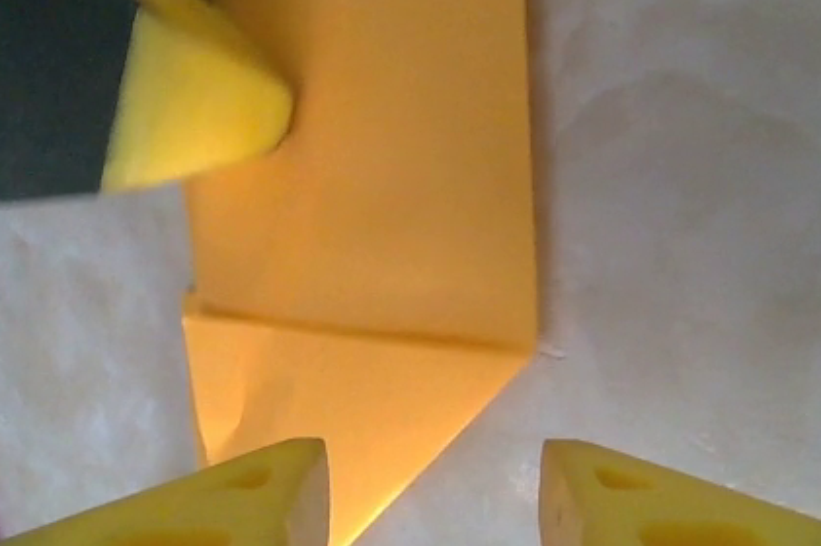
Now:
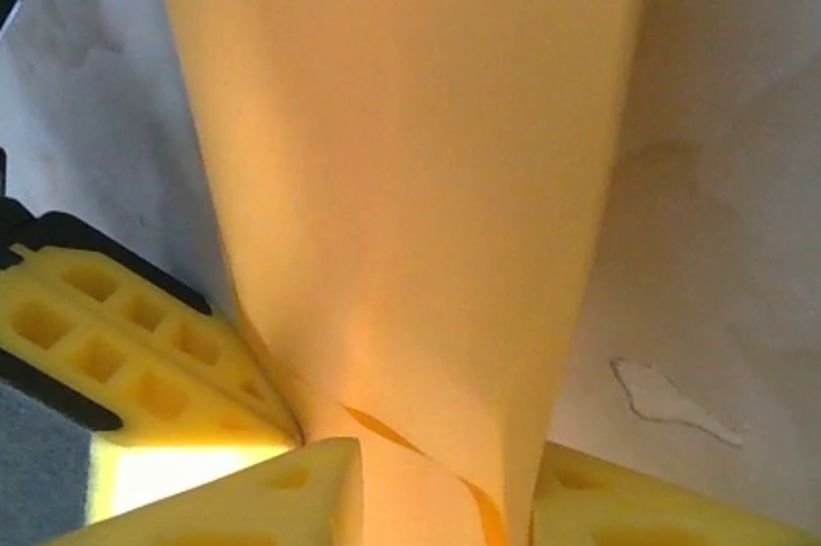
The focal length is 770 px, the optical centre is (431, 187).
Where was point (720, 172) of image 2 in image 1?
[535, 188]
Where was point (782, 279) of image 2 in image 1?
[572, 246]
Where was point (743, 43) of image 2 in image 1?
[540, 114]
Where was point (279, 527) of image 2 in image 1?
on the gripper
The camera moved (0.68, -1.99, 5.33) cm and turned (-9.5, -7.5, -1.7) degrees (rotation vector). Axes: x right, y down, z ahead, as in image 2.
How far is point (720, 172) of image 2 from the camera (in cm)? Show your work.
In image 1: (535, 188)
Lens distortion: small
Without the rotation = (535, 188) rotated by (9.5, 7.5, 1.7) degrees = (644, 62)
Disparity in y = 62 - 172 = -110 px
Pixels from centre = 62 - 187 = -125 px
Depth = (focal length × move down - pixels from centre × move ahead) / disparity = (770 × (-1.99) - (-125) × 5.33) / (-110) = (-1532.3 - (-666.25)) / (-110) = -866.05 / (-110) = 7.9 cm
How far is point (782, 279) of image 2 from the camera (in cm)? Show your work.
In image 1: (572, 246)
Lens distortion: small
Without the rotation = (572, 246) rotated by (9.5, 7.5, 1.7) degrees = (680, 124)
Disparity in y = 124 - 279 = -155 px
Pixels from centre = 124 - 187 = -63 px
Depth = (focal length × move down - pixels from centre × move ahead) / disparity = (770 × (-1.99) - (-63) × 5.33) / (-155) = (-1532.3 - (-335.79)) / (-155) = -1196.51 / (-155) = 7.7 cm
